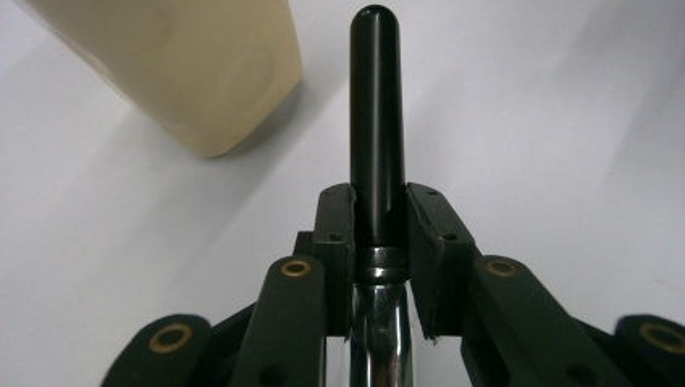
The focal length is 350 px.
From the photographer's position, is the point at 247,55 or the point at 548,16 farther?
the point at 548,16

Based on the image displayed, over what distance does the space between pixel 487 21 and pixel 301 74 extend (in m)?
0.118

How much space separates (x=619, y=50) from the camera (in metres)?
0.197

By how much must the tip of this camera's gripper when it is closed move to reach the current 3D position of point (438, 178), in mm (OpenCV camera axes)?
(39, -15, 66)

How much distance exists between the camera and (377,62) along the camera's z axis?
0.092 m

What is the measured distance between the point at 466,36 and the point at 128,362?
0.223 meters

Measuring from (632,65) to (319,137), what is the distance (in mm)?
179

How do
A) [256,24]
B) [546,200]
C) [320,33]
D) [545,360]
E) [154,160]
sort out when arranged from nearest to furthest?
[545,360] → [256,24] → [546,200] → [154,160] → [320,33]

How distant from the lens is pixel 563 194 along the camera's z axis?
17.2 centimetres

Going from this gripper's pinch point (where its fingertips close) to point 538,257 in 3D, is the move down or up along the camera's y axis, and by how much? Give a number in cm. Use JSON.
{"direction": "down", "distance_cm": 2.2}

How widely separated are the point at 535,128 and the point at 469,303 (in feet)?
0.497

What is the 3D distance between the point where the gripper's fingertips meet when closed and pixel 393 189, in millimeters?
28

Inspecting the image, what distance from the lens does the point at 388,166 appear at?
0.087m

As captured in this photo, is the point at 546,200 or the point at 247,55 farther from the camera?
the point at 546,200

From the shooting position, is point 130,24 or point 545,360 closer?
point 545,360

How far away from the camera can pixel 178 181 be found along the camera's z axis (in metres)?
0.189

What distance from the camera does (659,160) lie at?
174 millimetres

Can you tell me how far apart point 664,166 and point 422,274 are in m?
0.176

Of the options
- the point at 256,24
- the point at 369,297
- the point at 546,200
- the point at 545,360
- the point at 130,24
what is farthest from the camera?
the point at 546,200

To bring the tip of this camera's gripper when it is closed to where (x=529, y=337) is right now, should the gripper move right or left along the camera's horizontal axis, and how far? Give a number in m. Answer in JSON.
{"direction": "right", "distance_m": 0.017}

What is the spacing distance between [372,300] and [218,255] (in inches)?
4.57

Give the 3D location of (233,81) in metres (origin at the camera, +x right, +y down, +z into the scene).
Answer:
(-0.048, -0.049, 0.153)

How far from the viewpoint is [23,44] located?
0.229m

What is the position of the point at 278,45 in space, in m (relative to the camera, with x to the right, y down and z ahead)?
(-0.030, -0.069, 0.163)

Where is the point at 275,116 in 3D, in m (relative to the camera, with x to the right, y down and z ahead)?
(-0.038, -0.043, 0.198)

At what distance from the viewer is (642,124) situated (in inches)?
7.13

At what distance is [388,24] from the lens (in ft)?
0.306
